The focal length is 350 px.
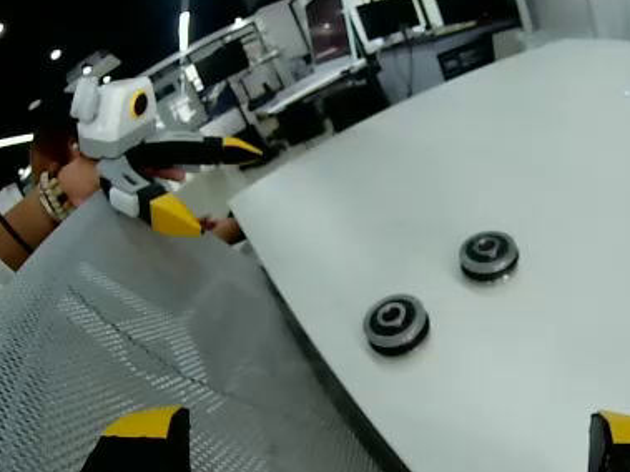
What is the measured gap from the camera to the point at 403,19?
88.75 inches

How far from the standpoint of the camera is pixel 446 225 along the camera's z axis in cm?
29.5

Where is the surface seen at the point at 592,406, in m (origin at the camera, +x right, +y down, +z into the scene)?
(0.136, 0.090, 0.122)

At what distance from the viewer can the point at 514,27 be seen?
1.69m

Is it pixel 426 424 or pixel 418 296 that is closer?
pixel 426 424

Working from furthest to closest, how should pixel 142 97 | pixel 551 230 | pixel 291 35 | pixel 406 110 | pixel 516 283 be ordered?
1. pixel 291 35
2. pixel 406 110
3. pixel 142 97
4. pixel 551 230
5. pixel 516 283

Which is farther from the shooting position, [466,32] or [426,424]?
[466,32]

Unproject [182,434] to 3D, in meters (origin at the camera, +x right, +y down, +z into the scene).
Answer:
(-0.047, 0.064, 0.098)

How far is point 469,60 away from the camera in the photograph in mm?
1850

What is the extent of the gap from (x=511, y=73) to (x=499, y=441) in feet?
2.58

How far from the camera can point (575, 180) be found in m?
0.27

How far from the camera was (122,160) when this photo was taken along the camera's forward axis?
0.948 ft

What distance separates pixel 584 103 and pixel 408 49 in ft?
6.45

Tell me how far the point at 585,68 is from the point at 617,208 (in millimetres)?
614

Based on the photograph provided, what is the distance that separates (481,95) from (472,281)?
1.621 feet

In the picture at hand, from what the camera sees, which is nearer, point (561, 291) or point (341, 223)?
point (561, 291)

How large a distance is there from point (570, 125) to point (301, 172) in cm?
40.0

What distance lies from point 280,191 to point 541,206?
1.127 ft

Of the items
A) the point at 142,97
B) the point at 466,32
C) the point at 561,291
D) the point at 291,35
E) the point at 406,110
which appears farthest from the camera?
the point at 291,35

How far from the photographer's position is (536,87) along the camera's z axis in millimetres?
532

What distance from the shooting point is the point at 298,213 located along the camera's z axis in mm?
420

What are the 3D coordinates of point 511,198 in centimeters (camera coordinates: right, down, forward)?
(18.0, -3.6, 28.9)

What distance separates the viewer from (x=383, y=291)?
0.851 feet
